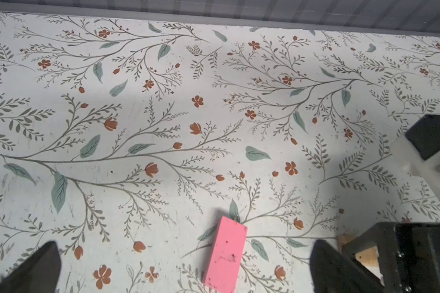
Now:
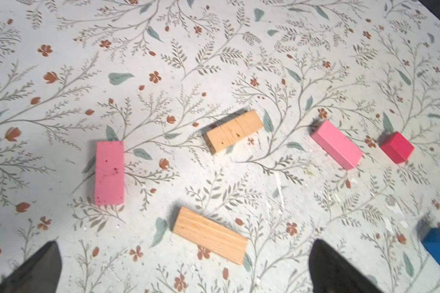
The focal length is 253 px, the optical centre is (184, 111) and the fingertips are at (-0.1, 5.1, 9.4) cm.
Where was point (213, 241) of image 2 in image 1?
out of view
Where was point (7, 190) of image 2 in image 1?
[132, 222]
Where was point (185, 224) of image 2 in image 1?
out of view
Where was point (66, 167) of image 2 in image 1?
[185, 226]
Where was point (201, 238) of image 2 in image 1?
out of view
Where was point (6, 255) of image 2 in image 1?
[112, 288]
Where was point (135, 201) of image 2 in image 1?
out of view
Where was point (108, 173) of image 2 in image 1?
[225, 257]
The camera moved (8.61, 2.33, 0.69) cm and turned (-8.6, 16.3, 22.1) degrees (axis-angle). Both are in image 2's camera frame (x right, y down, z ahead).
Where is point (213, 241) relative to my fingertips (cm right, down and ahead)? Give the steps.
Match in image 1: out of view, so can't triangulate
Depth ≈ 25.4 cm
Right of the camera ≈ 2.9 cm
Down from the camera ≈ 12.3 cm
Offset = (right, down, depth) - fingertips = (2.9, 12.3, 25.4) - (-0.1, 5.1, 9.4) = (3.0, 7.2, 16.0) cm
If I closed now, would that point be between the fingertips? no
